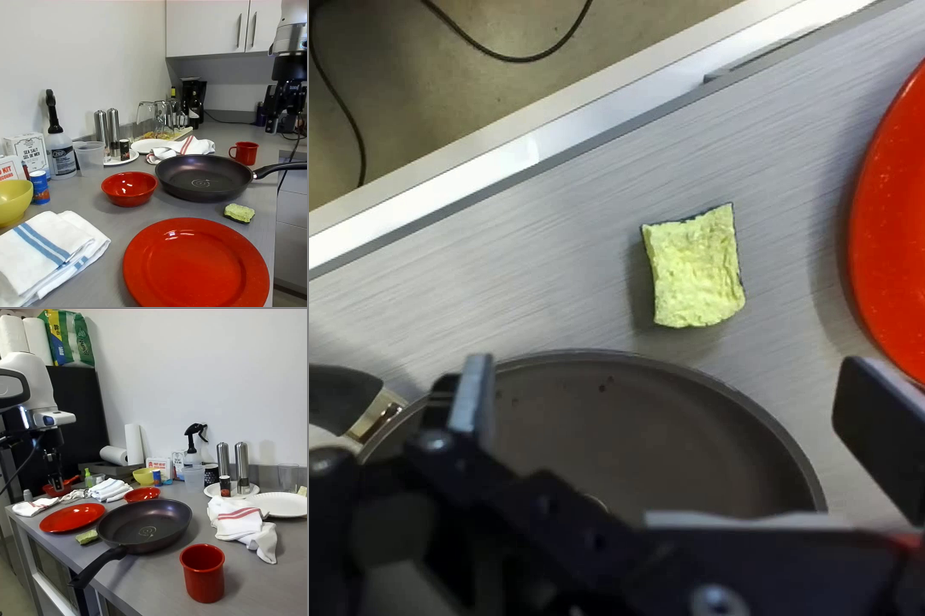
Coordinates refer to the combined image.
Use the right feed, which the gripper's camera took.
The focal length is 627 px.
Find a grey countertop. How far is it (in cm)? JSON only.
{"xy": [526, 248], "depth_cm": 37.1}
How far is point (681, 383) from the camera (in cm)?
39.6
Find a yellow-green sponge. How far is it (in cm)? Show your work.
Position in the image: (692, 269)
Endpoints: (685, 219), (702, 327)
Span in the image = sqrt((702 - 685)^2 + (327 - 219)^2) = 109 px
Actual span ≈ 6.4 cm
Depth = focal length * actual span / span in the image = 627 * 6.4 / 109 = 36.8 cm
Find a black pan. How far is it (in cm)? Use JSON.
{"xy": [630, 419], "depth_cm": 41.2}
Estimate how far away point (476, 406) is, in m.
0.130
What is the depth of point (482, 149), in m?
1.203
